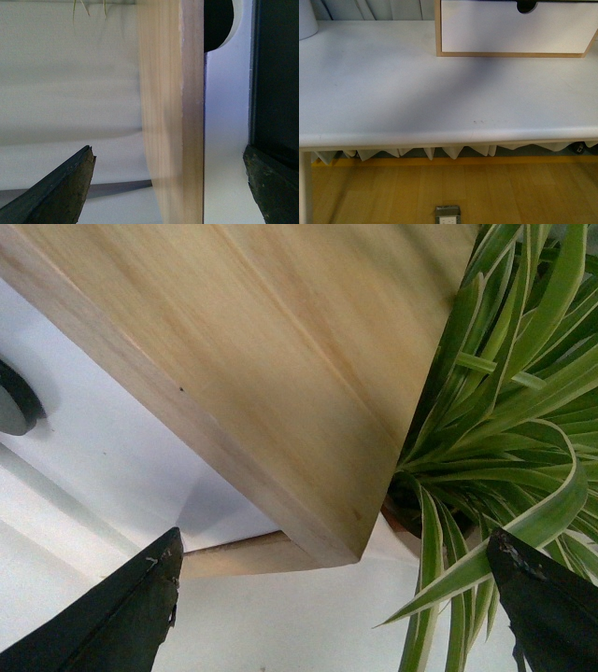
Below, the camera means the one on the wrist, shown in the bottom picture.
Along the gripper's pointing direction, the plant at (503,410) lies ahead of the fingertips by 96mm.
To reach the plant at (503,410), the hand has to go right.
